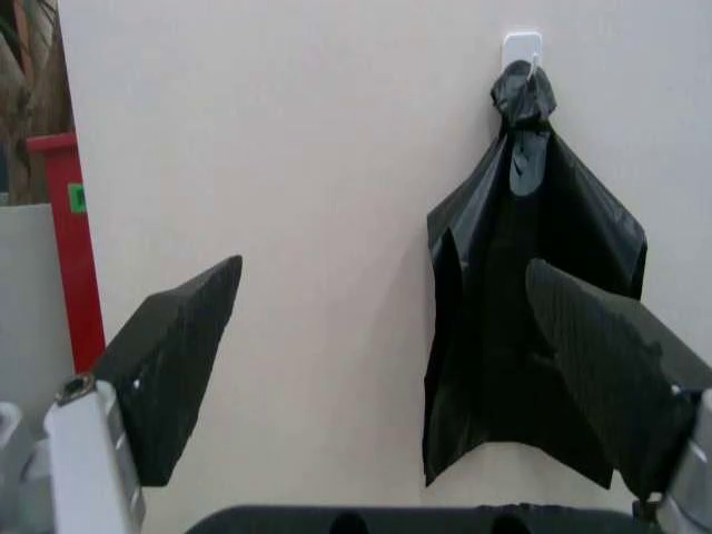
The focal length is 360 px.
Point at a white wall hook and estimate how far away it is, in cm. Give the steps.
Position in the image: (521, 49)
Edge pixels: (501, 51), (541, 48)
Size in the image = sqrt((541 - 501)^2 + (51 - 48)^2) = 40 px
Real size ≈ 5.1 cm
Depth = focal length * real size / size in the image = 360 * 5.1 / 40 = 45.9 cm
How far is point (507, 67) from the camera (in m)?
0.461
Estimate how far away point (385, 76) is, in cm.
46.8
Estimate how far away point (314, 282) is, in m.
0.510
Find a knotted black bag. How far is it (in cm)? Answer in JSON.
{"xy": [500, 313], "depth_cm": 49.1}
